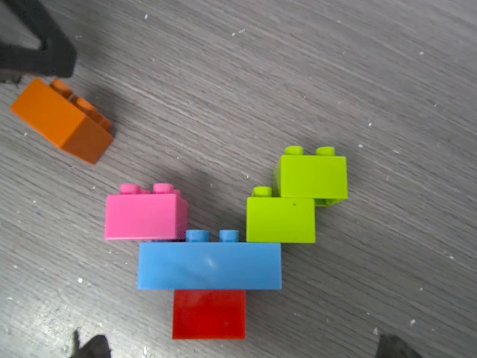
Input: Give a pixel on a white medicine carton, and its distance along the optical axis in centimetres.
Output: This image doesn't seem to have a white medicine carton in it.
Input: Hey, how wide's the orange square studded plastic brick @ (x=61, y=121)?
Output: 2.6 cm
